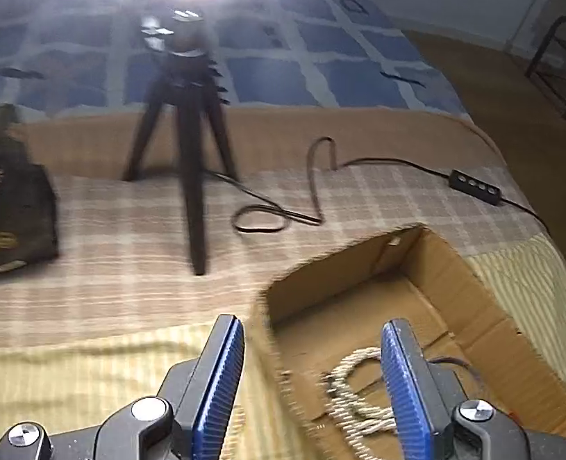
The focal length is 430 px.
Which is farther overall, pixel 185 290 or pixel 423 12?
pixel 423 12

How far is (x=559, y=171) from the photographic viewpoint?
1.218 meters

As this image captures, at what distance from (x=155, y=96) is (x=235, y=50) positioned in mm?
357

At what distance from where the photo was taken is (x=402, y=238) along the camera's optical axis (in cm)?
34.1

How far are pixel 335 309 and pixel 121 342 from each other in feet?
0.556

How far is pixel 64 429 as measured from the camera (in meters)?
0.243

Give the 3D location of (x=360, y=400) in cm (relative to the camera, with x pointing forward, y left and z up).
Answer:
(29.3, -5.5, -12.5)

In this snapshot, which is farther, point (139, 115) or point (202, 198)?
point (139, 115)

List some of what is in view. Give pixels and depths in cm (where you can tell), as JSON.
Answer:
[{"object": "black tripod", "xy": [187, 143], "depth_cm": 29.8}, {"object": "necklace", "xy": [357, 407]}]

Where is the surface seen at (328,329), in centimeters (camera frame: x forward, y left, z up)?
(32.9, -3.5, -7.8)

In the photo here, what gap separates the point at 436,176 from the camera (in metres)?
0.489

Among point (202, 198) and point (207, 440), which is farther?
point (202, 198)

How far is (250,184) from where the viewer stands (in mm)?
422

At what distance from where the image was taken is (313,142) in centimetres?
48.2

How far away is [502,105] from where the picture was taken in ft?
4.626

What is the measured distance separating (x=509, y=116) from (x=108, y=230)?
1460 mm

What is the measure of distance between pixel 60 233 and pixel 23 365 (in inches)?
4.90

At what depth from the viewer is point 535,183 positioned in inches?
44.87
